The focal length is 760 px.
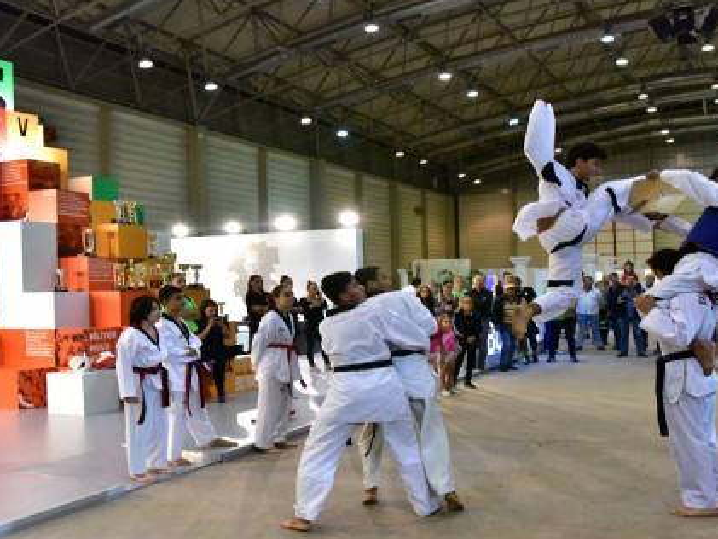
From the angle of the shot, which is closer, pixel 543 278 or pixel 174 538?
pixel 174 538

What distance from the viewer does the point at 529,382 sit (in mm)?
10260

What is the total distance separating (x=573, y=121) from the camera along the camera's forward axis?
1089 inches

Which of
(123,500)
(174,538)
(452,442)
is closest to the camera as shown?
(174,538)

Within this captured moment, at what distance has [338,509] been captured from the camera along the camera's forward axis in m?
4.61

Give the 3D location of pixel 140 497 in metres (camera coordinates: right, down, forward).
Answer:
(-1.44, 1.50, 5.05)

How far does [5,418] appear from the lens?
8.48 m

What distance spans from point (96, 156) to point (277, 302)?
440 inches

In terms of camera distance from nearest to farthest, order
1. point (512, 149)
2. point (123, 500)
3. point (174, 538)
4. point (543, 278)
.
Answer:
point (174, 538)
point (123, 500)
point (543, 278)
point (512, 149)

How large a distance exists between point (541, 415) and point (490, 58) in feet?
42.9

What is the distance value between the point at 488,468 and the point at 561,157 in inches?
90.4

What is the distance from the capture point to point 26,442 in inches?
275

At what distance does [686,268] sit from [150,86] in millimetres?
15527

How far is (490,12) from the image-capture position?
54.6ft

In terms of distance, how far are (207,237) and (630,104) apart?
1587cm

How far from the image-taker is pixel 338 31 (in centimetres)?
1634

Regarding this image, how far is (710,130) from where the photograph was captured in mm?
29010

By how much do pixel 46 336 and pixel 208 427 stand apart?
4084 mm

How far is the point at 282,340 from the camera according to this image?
21.3 feet

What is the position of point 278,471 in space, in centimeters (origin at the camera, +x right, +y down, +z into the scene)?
(-59, 151, 566)

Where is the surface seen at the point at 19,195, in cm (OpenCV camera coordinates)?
(-440, -96, 1012)

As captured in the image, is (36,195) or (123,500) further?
(36,195)

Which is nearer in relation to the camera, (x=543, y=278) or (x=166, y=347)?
(x=166, y=347)
